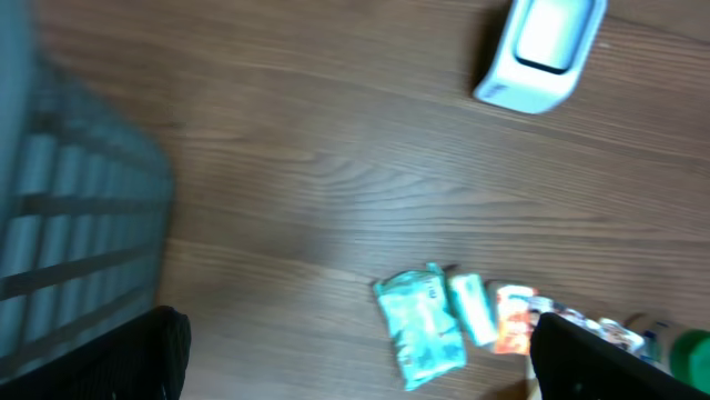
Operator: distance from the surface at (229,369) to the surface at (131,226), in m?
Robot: My estimate is 0.201 m.
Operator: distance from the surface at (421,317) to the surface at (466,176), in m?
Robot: My estimate is 0.170 m.
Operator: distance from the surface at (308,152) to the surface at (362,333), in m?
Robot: My estimate is 0.212 m.
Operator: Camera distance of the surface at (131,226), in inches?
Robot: 10.8 in.
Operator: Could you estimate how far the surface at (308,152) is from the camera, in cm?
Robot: Close to 40.6 cm.
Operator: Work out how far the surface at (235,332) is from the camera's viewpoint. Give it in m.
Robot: Somewhere near 0.390 m.
